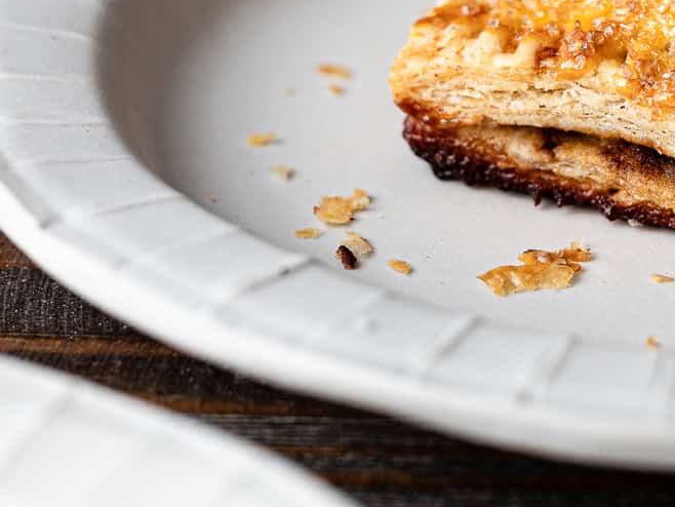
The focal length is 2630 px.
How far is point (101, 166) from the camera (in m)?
0.396
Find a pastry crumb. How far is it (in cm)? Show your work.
Pixel: (539, 270)
Endpoints: (480, 282), (591, 255)
Size in the image = √((591 − 480)² + (282 − 255)²) = 114 px
Actual size ≈ 1.7 cm
Distance = focal length × actual size / size in the image = 2630 × 1.7 / 114 = 39.2 cm
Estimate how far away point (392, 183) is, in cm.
42.3
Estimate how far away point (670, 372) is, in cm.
36.0
